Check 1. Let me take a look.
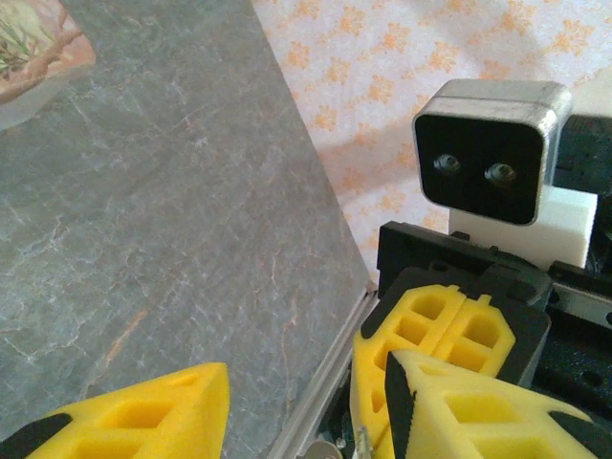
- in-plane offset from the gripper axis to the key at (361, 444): right 2 centimeters, down 3 centimeters
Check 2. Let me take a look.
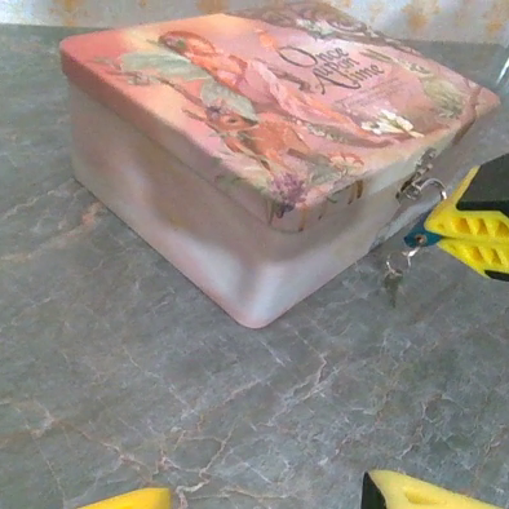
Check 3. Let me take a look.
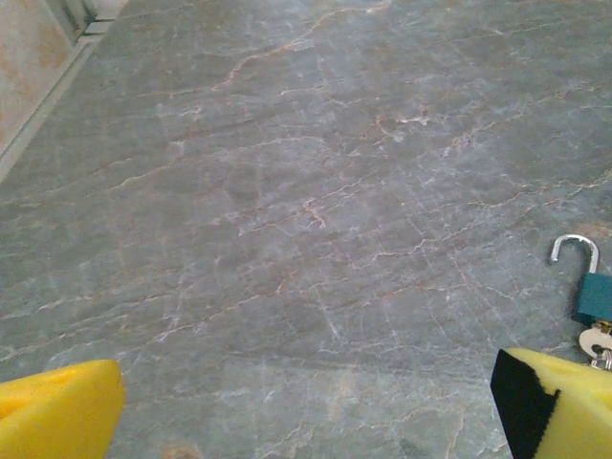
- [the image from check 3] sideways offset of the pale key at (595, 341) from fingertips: right 13 centimeters
